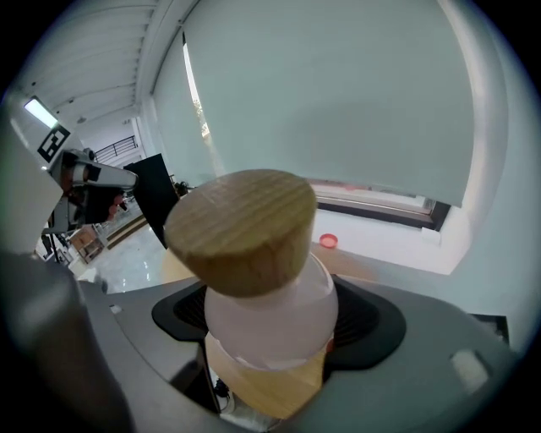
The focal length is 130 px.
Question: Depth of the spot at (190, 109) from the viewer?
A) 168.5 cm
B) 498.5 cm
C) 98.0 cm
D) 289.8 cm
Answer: C) 98.0 cm

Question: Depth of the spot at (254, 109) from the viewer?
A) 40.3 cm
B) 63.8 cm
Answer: B) 63.8 cm

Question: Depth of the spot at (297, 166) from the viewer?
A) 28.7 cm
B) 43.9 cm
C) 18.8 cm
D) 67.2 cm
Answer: D) 67.2 cm

